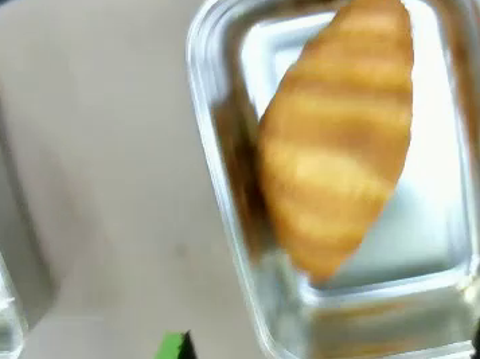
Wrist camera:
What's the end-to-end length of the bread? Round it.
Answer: Around 5 inches.
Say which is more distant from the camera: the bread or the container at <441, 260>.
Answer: The container.
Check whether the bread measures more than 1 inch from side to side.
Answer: Yes.
